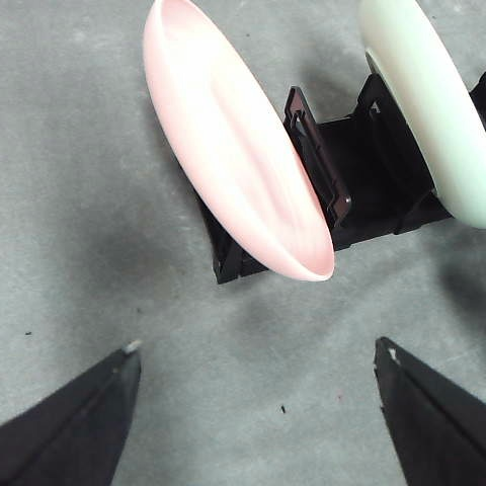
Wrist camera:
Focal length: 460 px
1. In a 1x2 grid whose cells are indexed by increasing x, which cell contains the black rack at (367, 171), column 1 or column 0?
column 1
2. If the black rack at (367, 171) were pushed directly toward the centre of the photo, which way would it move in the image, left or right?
left
